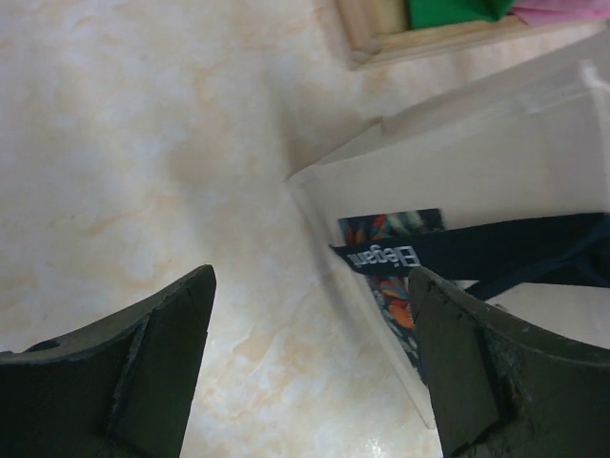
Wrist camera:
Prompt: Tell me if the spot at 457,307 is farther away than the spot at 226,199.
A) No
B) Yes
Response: A

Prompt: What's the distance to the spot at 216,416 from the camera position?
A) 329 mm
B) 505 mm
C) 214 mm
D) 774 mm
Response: A

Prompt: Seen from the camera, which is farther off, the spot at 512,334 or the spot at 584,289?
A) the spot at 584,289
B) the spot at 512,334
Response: A

